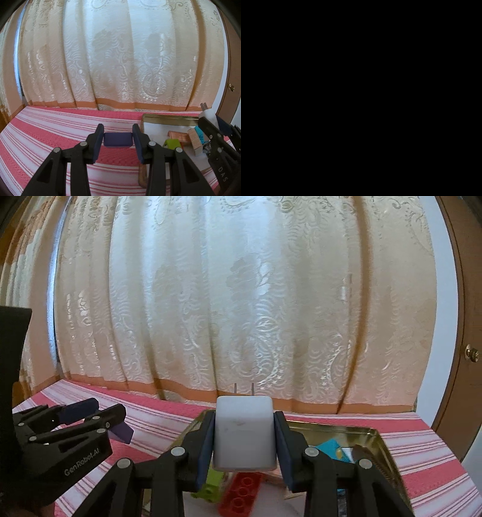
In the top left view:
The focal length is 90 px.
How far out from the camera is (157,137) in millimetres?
233

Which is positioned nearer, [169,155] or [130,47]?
[169,155]

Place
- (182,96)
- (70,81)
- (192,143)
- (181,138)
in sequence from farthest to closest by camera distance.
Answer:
(182,96), (70,81), (181,138), (192,143)

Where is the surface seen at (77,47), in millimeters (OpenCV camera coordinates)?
(-127, -176, 231)

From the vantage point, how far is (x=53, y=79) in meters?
0.291

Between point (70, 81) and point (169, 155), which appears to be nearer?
point (169, 155)

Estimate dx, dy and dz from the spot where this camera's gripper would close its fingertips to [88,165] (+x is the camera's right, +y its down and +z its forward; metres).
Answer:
(-0.065, 0.105, 0.035)

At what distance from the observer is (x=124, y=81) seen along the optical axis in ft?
0.987

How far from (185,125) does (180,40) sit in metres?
0.323

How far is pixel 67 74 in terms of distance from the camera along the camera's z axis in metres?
0.285

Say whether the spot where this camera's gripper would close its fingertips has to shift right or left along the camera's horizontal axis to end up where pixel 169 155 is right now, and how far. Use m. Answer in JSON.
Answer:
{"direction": "right", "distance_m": 0.046}

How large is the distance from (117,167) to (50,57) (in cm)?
40.3

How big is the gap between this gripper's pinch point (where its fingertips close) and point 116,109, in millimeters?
239

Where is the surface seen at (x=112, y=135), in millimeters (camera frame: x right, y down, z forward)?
(-7, 38, 106)

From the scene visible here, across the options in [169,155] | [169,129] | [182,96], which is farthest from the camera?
[182,96]

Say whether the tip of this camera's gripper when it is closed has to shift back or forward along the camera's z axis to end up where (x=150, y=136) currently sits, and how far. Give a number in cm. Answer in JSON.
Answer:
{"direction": "forward", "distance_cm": 10.8}

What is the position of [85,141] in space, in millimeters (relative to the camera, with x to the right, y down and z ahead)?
(-31, 37, 79)

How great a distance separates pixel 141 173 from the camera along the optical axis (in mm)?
133

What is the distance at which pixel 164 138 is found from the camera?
22.8 centimetres

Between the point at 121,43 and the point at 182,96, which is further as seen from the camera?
the point at 182,96

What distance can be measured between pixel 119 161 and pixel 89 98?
0.244 metres

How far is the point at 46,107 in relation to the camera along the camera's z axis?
36.7 cm

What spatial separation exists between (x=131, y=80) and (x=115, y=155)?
23.4 cm

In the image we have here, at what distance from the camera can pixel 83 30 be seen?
235 millimetres

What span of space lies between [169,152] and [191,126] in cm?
30.1

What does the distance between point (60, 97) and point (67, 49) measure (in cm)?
20.1

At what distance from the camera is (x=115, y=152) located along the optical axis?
20.4 centimetres
